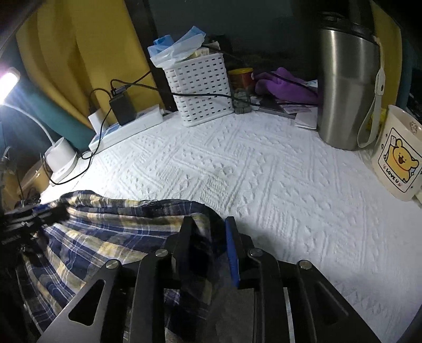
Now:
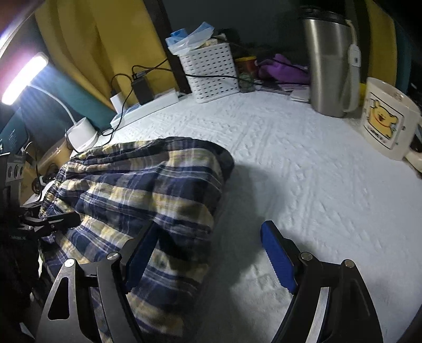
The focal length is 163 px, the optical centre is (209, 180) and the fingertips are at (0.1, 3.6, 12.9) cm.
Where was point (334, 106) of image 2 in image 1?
[349, 139]
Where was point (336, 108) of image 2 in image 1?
[351, 141]
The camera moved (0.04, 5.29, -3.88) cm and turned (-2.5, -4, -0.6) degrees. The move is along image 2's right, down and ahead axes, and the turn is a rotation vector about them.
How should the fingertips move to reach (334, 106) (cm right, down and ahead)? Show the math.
In image 1: (349, 139)
Lens distortion: noticeable, but triangulation still works here
With the camera's turn undone = (349, 139) rotated by (2.5, 4, 0.6) degrees = (373, 130)
Disparity in x = 373 - 334 = 39 px
Pixels from centre = 373 - 209 = 164 px
Depth = (focal length × move right - pixels from centre × move ahead) / disparity = (163 × 0.04 - 164 × (-3.88)) / 39 = (6.52 - (-636.32)) / 39 = 642.84 / 39 = 16.5 cm
Right of the camera ≈ 18.1 cm
Down from the camera ≈ -10.6 cm
Offset = (right, down, depth) - fingertips = (18.1, -10.6, 16.5) - (0.1, 3.6, 12.9) = (18.0, -14.2, 3.6) cm
Between the fingers? no
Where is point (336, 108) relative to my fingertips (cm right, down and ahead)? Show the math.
In image 1: (351, 141)
Lens distortion: noticeable, but triangulation still works here
With the camera's turn undone = (351, 141) rotated by (2.5, 4, 0.6) degrees = (375, 132)
Disparity in x = 375 - 336 = 39 px
Pixels from centre = 375 - 209 = 166 px
Depth = (focal length × move right - pixels from centre × move ahead) / disparity = (163 × 0.04 - 166 × (-3.88)) / 39 = (6.52 - (-644.08)) / 39 = 650.6 / 39 = 16.7 cm
Right of the camera ≈ 18.7 cm
Down from the camera ≈ -10.6 cm
Offset = (right, down, depth) - fingertips = (18.7, -10.6, 16.7) - (0.1, 3.6, 12.9) = (18.6, -14.2, 3.8) cm
Between the fingers? no
